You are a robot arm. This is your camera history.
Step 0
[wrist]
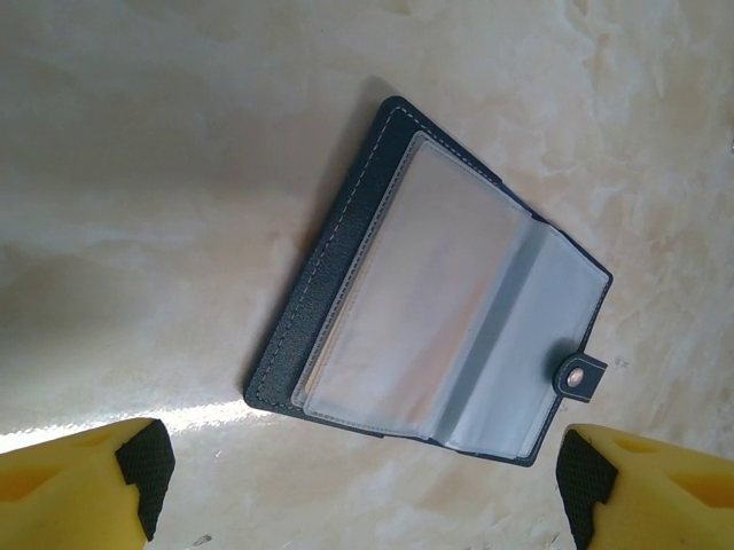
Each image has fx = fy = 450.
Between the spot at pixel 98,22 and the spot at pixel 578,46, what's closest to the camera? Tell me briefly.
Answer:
The spot at pixel 98,22, I think.
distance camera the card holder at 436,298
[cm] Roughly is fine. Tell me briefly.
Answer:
Depth: 16 centimetres.
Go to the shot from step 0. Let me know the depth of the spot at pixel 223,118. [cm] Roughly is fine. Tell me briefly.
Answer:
Maybe 12 centimetres.
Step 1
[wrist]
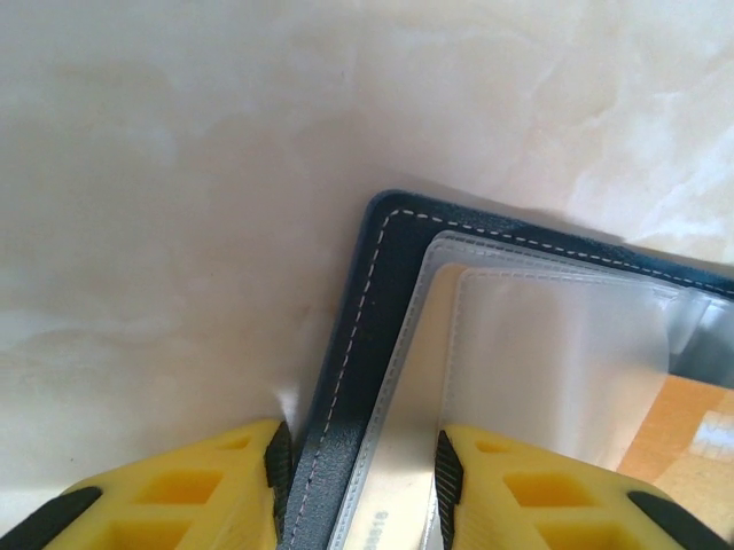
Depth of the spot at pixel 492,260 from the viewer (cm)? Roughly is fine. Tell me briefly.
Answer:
Depth: 9 centimetres.
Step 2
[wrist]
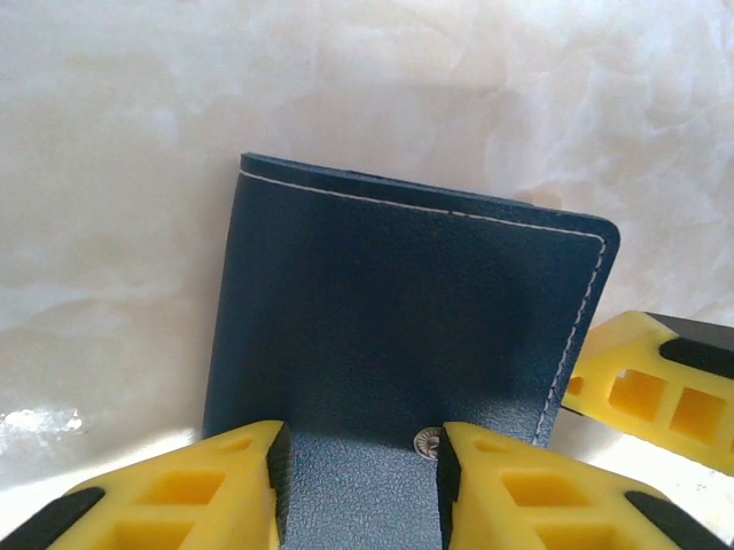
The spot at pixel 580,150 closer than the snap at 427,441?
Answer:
No.
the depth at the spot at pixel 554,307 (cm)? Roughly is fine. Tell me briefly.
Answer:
Somewhere near 9 centimetres.
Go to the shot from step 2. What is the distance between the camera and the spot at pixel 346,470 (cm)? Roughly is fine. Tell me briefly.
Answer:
Approximately 10 centimetres.
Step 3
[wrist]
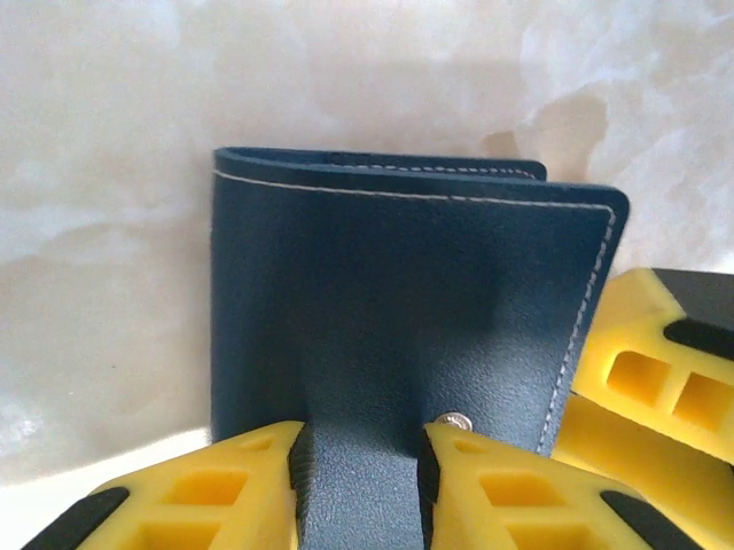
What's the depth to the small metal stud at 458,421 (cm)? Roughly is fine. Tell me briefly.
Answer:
Its depth is about 9 centimetres.
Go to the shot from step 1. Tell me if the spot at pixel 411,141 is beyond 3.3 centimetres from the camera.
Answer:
Yes.
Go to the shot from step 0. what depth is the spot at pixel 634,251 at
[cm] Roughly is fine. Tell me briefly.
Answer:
Roughly 23 centimetres from the viewpoint.
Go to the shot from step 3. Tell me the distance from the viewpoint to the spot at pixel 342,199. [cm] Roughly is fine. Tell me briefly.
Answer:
7 centimetres, roughly.
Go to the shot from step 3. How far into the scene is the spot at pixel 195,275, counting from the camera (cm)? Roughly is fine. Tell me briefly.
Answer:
It's roughly 9 centimetres from the lens.
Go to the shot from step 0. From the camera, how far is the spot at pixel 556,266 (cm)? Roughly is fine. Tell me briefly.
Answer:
19 centimetres.
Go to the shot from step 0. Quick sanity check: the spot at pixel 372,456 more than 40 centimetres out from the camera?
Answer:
No.
